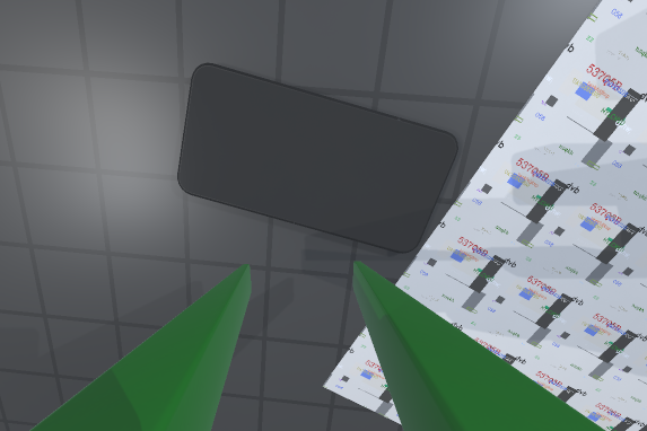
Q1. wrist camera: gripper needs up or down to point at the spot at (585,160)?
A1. Nudge it up.

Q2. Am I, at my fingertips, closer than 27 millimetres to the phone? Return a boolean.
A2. false

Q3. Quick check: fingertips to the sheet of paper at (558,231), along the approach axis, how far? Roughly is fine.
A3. About 28 millimetres along the axis.

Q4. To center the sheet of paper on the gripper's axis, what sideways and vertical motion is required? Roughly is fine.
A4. Translate 150 millimetres right and 16 millimetres up.

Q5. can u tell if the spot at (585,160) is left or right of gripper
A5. I'm going with right.

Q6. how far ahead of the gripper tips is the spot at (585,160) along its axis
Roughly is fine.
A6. That'd be 27 millimetres.

